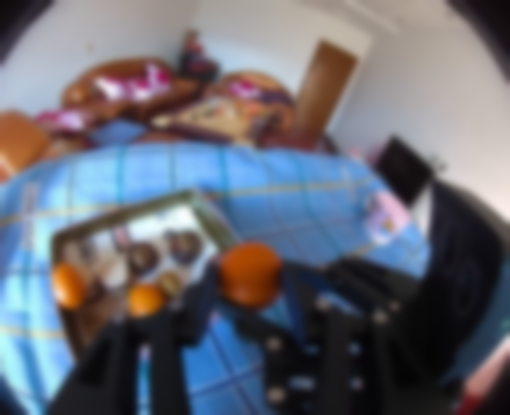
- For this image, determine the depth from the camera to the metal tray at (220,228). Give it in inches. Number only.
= 8.9
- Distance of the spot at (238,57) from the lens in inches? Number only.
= 112.6
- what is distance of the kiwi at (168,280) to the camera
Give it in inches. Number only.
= 6.7
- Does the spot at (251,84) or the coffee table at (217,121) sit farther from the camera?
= spot at (251,84)
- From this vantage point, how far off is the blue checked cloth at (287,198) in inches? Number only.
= 13.5
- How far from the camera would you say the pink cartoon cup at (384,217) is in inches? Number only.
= 12.9
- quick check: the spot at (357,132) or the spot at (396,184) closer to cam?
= spot at (396,184)
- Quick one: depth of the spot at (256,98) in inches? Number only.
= 108.7
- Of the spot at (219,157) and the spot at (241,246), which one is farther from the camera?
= spot at (219,157)
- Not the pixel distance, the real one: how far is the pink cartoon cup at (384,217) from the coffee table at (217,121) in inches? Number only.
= 55.6
